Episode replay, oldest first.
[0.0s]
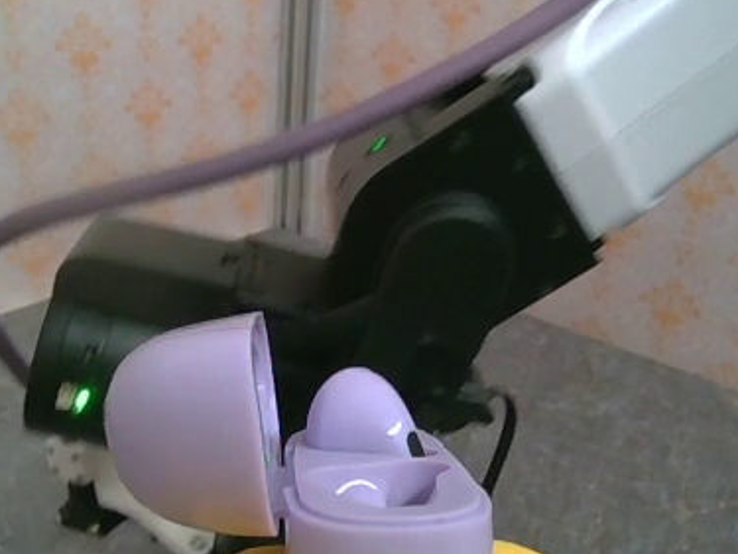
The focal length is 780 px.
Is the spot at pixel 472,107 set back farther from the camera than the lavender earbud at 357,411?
Yes
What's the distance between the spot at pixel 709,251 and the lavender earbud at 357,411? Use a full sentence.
distance from the spot at pixel 709,251 to the lavender earbud at 357,411 is roughly 70.7 cm
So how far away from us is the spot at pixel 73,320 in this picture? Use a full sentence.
Relative to the camera, the spot at pixel 73,320 sits at a depth of 21.8 cm.
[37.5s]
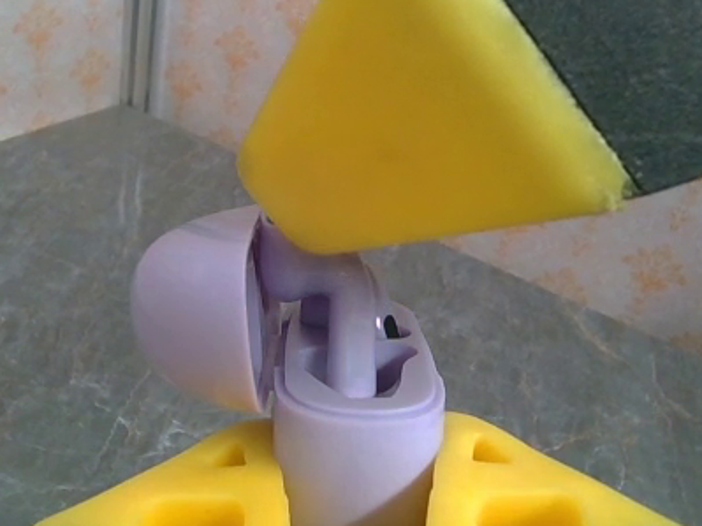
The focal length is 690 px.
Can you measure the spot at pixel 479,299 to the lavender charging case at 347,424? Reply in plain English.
Straight-line distance, the spot at pixel 479,299 to the lavender charging case at 347,424: 55.9 cm.
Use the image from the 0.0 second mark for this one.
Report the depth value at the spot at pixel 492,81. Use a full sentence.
The spot at pixel 492,81 sits 21.1 cm from the camera.
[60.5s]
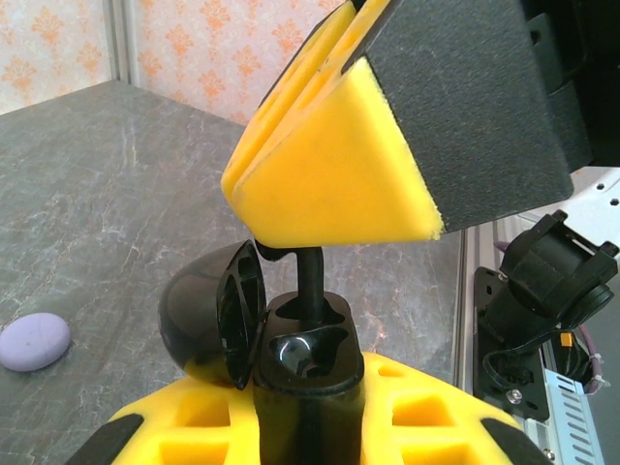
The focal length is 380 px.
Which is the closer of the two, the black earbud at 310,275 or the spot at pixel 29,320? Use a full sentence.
Of the black earbud at 310,275 and the spot at pixel 29,320, the lower depth value goes to the black earbud at 310,275.
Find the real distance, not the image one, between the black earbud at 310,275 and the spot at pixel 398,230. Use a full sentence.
The distance from the black earbud at 310,275 to the spot at pixel 398,230 is 2.3 cm.
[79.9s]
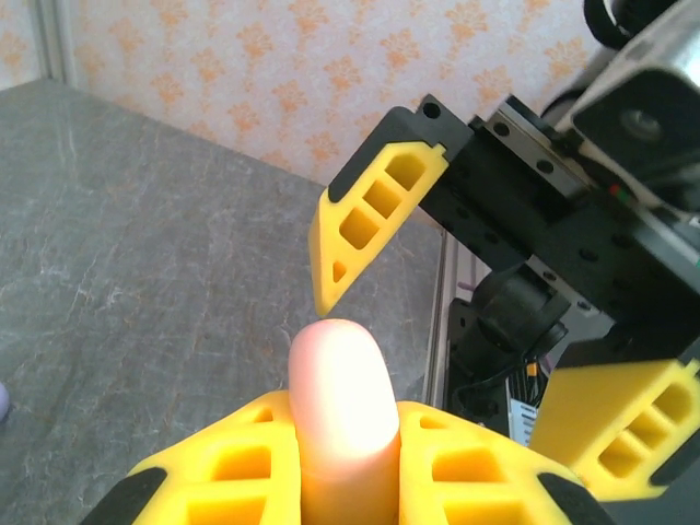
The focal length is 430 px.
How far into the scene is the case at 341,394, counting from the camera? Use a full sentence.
Judging by eye, the case at 341,394 is 7.4 cm from the camera.
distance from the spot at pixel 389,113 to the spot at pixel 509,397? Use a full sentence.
Measured in 3D, the distance from the spot at pixel 389,113 to the spot at pixel 509,397 is 43.3 cm.
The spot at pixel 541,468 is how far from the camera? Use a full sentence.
Along the camera's viewing axis, the spot at pixel 541,468 is 6.3 cm out.
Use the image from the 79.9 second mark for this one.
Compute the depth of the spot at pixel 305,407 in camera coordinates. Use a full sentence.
The distance from the camera to the spot at pixel 305,407 is 7.5 cm.
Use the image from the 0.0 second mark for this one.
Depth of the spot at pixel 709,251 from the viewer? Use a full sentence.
The camera is separated from the spot at pixel 709,251 by 72.0 cm.
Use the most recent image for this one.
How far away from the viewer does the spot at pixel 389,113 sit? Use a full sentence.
The camera is separated from the spot at pixel 389,113 by 13.8 cm.
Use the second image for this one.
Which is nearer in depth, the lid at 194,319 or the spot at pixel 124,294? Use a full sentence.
Of the lid at 194,319 and the spot at pixel 124,294, nearest the camera position is the lid at 194,319.
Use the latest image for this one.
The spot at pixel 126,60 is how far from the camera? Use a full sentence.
The range from the camera to the spot at pixel 126,60 is 71.5 cm.
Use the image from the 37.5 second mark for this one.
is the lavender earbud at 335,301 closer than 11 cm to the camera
Yes
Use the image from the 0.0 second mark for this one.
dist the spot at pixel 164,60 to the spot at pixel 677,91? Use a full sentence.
The segment joining the spot at pixel 164,60 and the spot at pixel 677,91 has a length of 68.9 cm.
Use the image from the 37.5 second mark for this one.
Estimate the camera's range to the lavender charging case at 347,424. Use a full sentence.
Along the camera's viewing axis, the lavender charging case at 347,424 is 7.4 cm out.
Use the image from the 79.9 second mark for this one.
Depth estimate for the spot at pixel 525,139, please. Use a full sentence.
Along the camera's viewing axis, the spot at pixel 525,139 is 14.6 cm out.
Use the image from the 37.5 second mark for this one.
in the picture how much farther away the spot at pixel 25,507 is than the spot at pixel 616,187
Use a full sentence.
Seen from the camera, the spot at pixel 25,507 lies further off than the spot at pixel 616,187 by about 30.5 cm.
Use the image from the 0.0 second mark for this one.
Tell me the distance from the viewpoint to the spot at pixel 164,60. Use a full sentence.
The estimated depth of the spot at pixel 164,60 from the camera is 80.3 cm.
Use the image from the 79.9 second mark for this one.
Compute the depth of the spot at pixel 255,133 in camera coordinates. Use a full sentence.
The distance from the camera to the spot at pixel 255,133 comes out to 73.8 cm.
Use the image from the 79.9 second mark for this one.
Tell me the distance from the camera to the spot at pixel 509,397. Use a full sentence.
Along the camera's viewing axis, the spot at pixel 509,397 is 48.2 cm out.
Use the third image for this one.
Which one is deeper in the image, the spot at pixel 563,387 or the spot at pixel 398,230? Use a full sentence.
Between the spot at pixel 398,230 and the spot at pixel 563,387, the greater distance from the camera belongs to the spot at pixel 563,387.
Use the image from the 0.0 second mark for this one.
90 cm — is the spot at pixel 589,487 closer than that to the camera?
Yes
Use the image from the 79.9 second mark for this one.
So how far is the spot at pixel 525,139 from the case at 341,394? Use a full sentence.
The distance from the spot at pixel 525,139 to the case at 341,394 is 11.5 cm.
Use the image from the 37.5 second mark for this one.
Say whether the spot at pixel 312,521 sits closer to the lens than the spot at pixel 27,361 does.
Yes
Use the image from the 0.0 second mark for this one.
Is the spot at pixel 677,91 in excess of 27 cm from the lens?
No
